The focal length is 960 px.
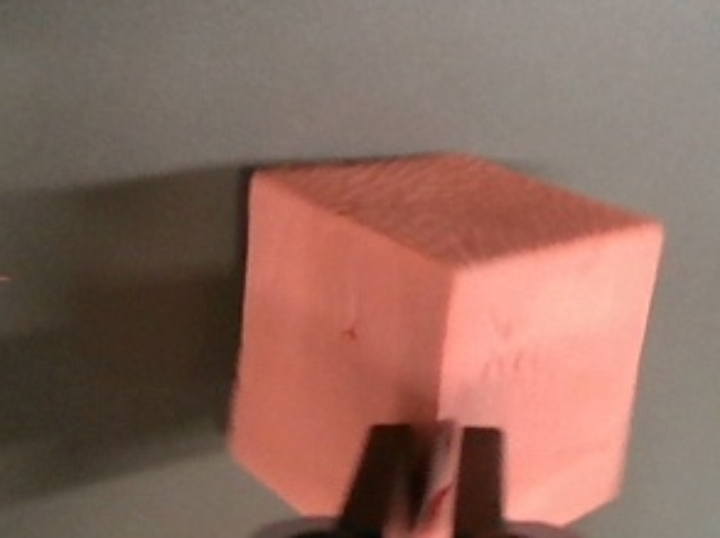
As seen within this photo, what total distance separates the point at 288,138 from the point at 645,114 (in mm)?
108

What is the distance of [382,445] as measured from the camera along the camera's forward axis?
0.515 ft

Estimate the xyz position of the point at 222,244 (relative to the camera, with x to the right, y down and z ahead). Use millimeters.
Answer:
(-28, -6, 206)

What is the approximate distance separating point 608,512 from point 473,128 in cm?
15.5

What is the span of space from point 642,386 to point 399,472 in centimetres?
17.4

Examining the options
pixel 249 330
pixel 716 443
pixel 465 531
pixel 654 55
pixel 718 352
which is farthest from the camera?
pixel 716 443

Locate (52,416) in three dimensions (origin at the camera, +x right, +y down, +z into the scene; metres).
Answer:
(-0.059, 0.028, 0.202)

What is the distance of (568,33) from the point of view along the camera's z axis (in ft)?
0.76

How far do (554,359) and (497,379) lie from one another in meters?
0.01

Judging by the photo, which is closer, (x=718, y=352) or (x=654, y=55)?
(x=654, y=55)

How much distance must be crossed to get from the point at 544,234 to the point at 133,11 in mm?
86

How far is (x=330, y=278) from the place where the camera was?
0.594ft

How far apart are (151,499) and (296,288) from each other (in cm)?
6.4

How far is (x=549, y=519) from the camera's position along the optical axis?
19.0 centimetres

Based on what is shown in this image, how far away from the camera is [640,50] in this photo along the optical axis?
0.807 ft

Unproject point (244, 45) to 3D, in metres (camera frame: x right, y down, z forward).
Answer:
(-0.023, -0.045, 0.190)

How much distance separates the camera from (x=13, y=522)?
207mm

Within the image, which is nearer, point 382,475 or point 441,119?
point 382,475

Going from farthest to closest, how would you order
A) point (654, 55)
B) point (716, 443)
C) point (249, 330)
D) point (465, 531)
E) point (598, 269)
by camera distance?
point (716, 443) → point (654, 55) → point (249, 330) → point (598, 269) → point (465, 531)

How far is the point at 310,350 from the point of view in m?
0.19

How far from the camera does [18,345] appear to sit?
0.19m

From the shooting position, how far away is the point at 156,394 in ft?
0.70

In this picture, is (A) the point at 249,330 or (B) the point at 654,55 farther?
(B) the point at 654,55
